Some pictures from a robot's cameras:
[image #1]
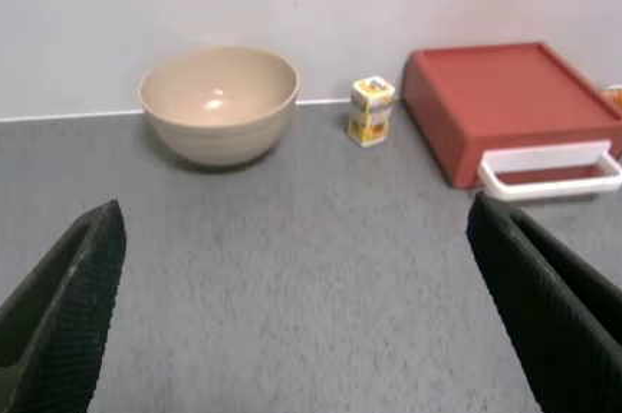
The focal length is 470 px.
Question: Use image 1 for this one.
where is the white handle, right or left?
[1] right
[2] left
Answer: 1

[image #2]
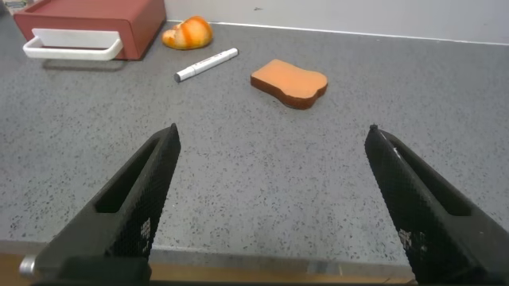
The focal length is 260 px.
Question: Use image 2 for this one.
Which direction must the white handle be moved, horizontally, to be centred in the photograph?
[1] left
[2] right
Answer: 2

